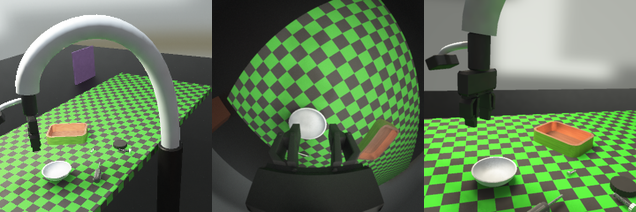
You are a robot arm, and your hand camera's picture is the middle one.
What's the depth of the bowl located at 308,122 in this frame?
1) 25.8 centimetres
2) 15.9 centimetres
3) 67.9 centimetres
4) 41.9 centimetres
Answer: 1
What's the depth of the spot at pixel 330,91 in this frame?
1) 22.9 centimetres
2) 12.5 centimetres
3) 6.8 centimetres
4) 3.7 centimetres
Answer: 1
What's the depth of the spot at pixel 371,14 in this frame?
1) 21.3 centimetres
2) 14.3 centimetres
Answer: 2
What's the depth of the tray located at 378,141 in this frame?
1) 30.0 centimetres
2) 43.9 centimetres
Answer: 1
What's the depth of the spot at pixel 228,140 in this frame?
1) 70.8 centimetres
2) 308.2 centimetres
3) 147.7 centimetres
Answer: 3
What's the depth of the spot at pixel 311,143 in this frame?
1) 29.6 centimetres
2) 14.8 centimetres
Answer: 1
